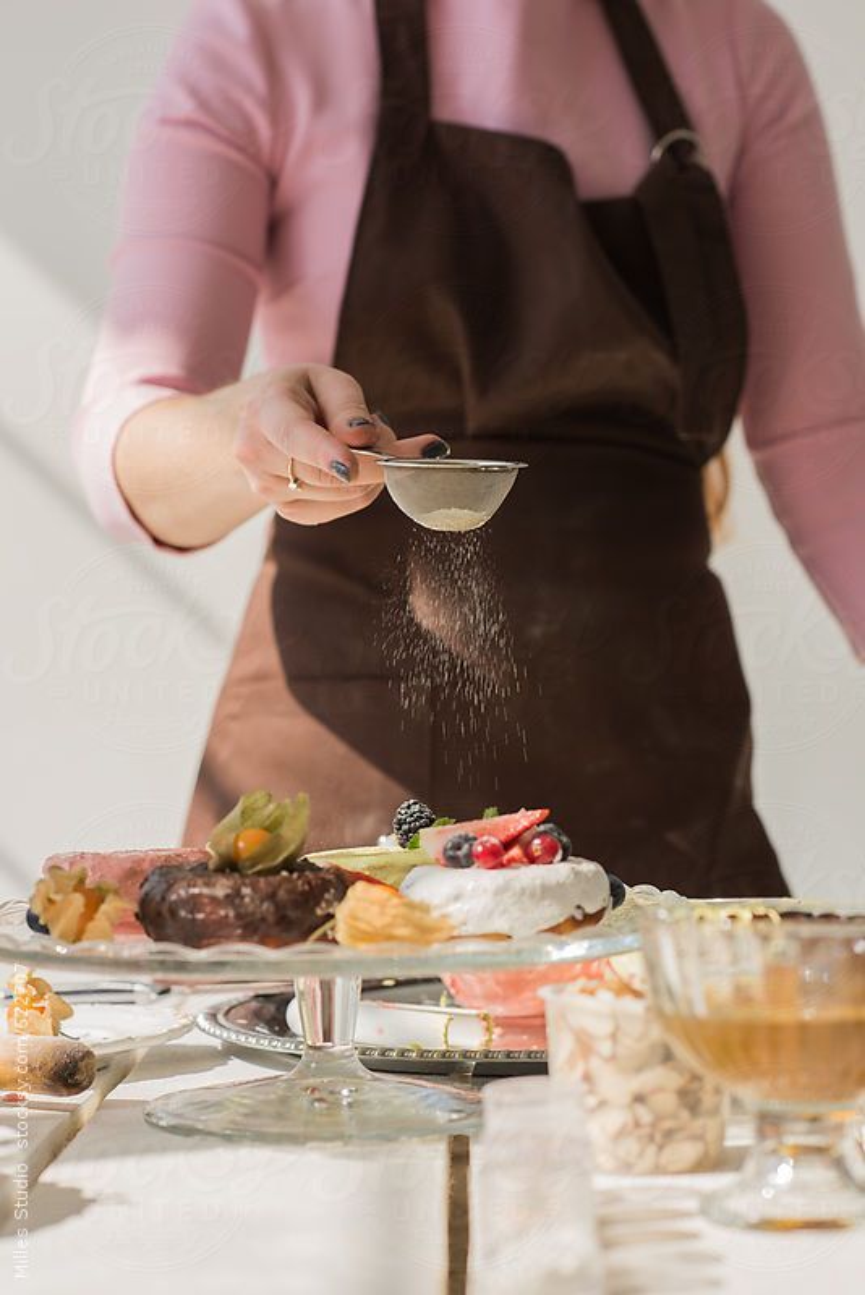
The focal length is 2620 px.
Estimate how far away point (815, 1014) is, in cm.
84.2
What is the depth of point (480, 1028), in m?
1.094
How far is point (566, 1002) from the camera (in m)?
0.927
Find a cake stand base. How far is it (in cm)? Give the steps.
Position in the image: (321, 1090)
Opposite edges: (149, 1106), (477, 1093)
Size in the image = sqrt((477 - 149)^2 + (1106 - 1093)^2) = 328 px
Physical size: about 12.6 cm
Depth = focal length * physical size / size in the image = 2620 * 12.6 / 328 = 100.6 cm
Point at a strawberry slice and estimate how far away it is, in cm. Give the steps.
Position in the image: (485, 829)
Opposite edges: (421, 842), (548, 816)
Size in the image = sqrt((548 - 421)^2 + (842 - 816)^2) = 130 px
Physical size: about 5.3 cm
Depth = focal length * physical size / size in the image = 2620 * 5.3 / 130 = 106.8 cm
